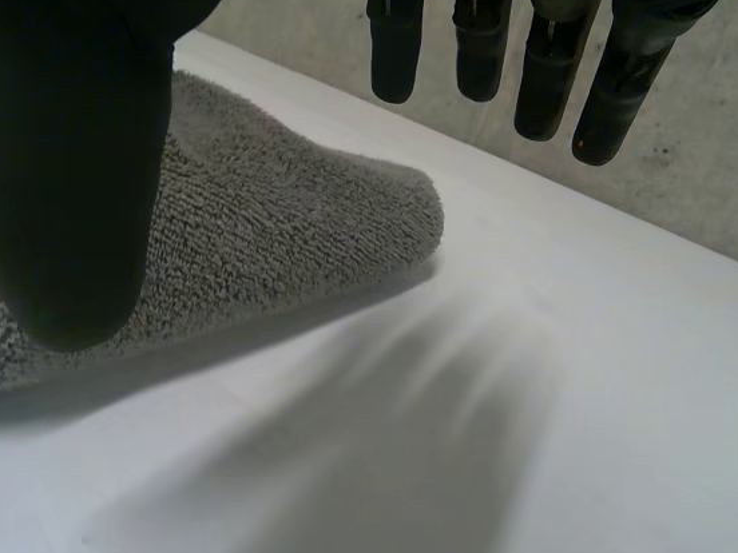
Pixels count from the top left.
Operator: How far does the spot at (437, 384) lie from the point of view of this shot?
Robot: 9.3 inches
Operator: How far into the scene is the spot at (610, 385), counting from the camera?
Robot: 10.6 inches
Operator: 20 inches: is the spot at (576, 460) farther than that from the camera? Write 1 for yes and 0 for no.
Robot: 0
Operator: How far away does the spot at (269, 91) sit from the point where this was shot?
Robot: 25.0 inches
Operator: Quick one: depth of the spot at (417, 337)?
Robot: 10.3 inches
Operator: Straight-line distance, the spot at (575, 214) to the spot at (471, 219)?
Robot: 6.7 inches
Operator: Which is closer to where the photo was taken from, the spot at (471, 219) or the spot at (575, 214)?
Robot: the spot at (471, 219)
